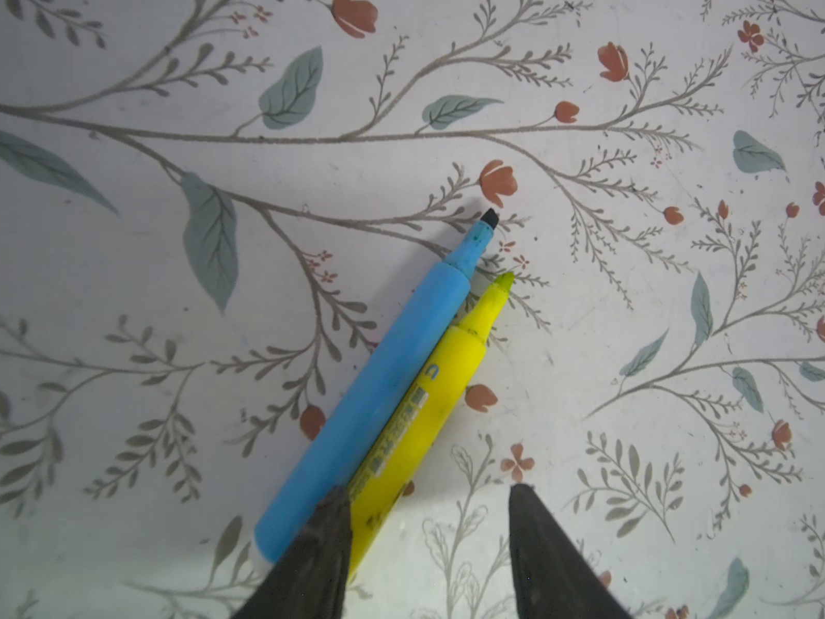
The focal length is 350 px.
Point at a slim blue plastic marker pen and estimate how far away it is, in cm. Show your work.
Location: (330, 461)
Opposite edges: (360, 372), (400, 399)
Span in the image = √((400 − 360)² + (399 − 372)²) = 48 px
True span ≈ 1.4 cm
Depth = focal length × true span / span in the image = 350 × 1.4 / 48 = 10.2 cm
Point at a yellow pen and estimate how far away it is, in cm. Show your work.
Location: (378, 482)
Opposite edges: (398, 406), (439, 430)
Span in the image = √((439 − 398)² + (430 − 406)²) = 48 px
True span ≈ 1.5 cm
Depth = focal length × true span / span in the image = 350 × 1.5 / 48 = 10.9 cm
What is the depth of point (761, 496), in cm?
15.0
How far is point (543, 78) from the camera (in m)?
0.14
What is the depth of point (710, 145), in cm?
15.4
